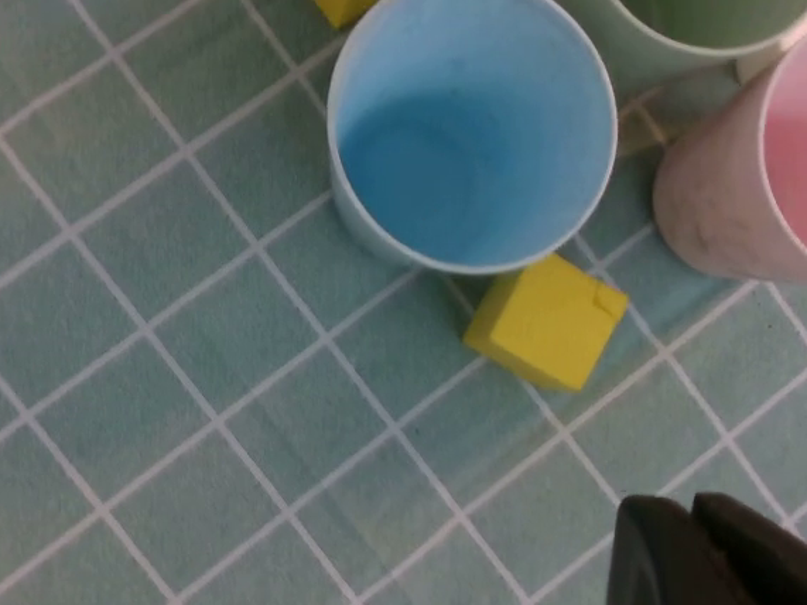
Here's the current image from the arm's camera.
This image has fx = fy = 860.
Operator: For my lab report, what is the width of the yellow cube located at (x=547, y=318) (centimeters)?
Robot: roughly 4.2 cm
